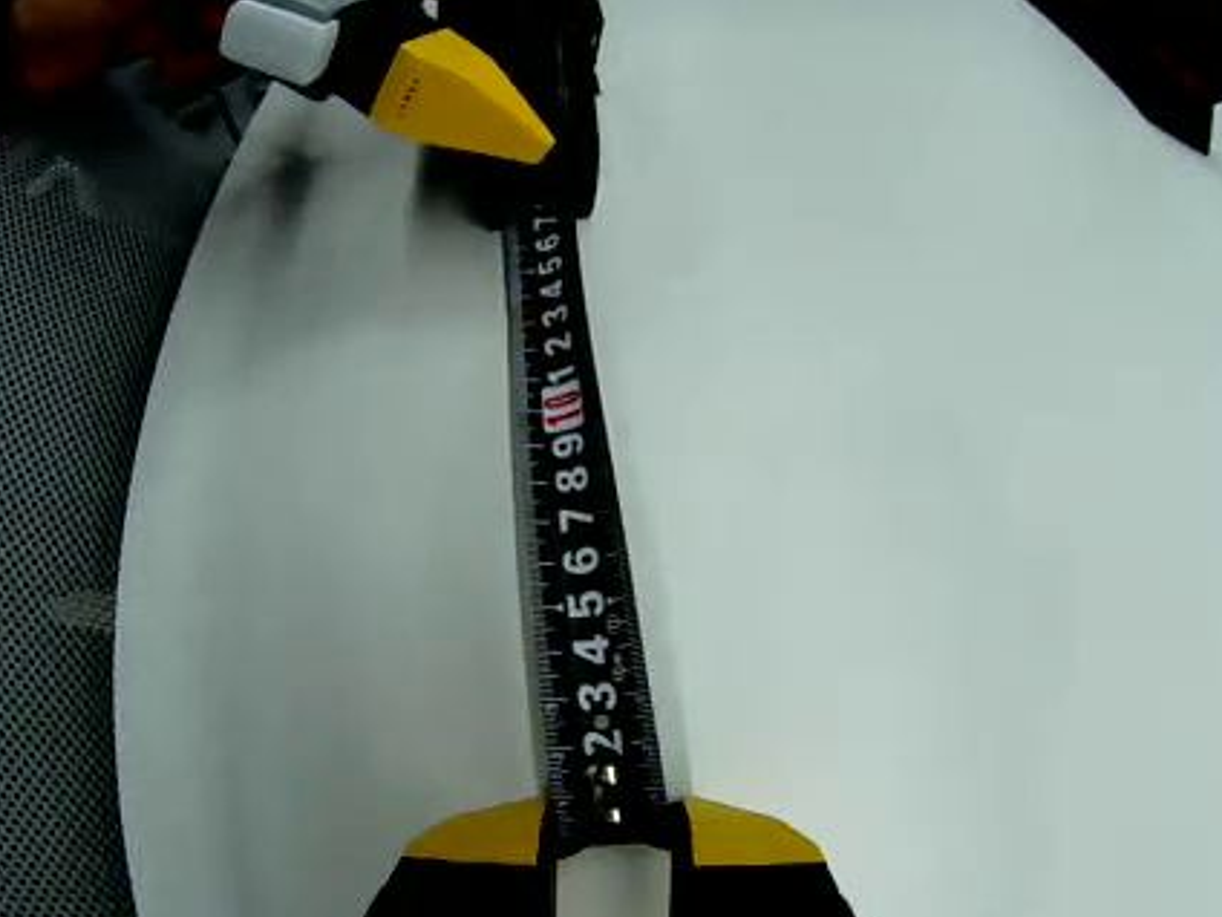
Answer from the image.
To pick up the tape measure, how wide is it across? Somewhere near 0.8 inches.
Depth reading at the tape measure? Estimated at 4.3 inches.
